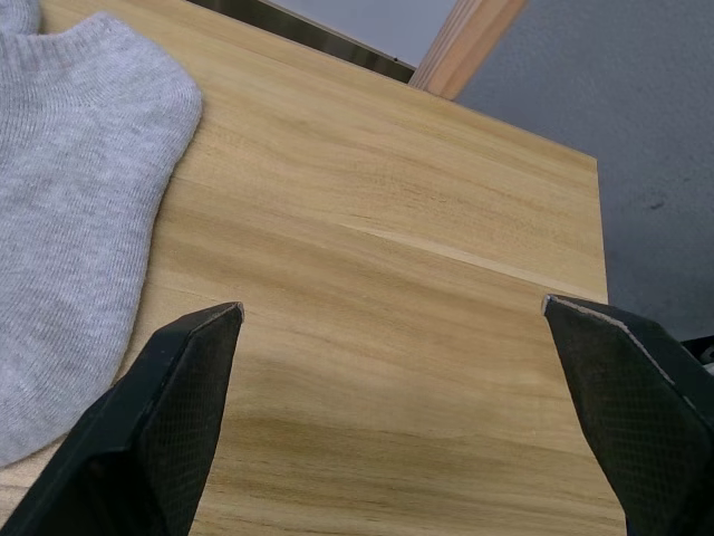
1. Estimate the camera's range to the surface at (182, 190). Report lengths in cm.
16.4 cm
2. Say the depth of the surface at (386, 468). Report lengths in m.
0.147 m
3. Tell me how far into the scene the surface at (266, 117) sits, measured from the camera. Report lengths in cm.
19.4 cm
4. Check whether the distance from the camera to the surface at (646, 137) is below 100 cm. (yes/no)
Yes
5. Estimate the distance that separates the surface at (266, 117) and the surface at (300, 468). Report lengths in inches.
5.7 in
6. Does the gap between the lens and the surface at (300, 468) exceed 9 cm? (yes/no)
Yes
